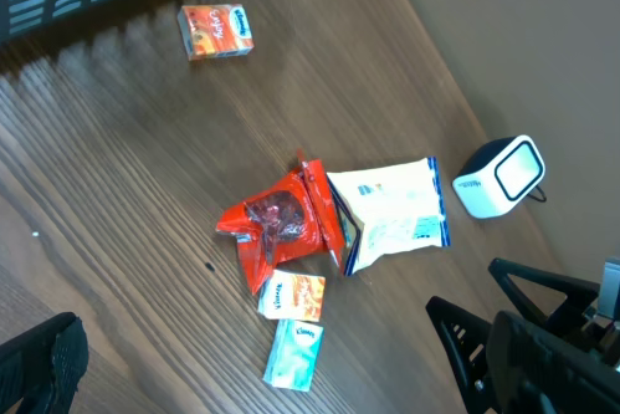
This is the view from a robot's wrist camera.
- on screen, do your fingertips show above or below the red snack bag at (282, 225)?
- below
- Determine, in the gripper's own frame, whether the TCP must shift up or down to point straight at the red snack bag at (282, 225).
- down
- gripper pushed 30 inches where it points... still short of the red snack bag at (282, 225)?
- nope
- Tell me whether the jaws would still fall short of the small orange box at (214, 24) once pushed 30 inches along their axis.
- nope
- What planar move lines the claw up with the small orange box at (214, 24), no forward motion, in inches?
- left by 3.1 inches / up by 1.7 inches
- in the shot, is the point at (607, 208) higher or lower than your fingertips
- higher
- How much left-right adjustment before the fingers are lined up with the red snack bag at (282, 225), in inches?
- left by 0.2 inches
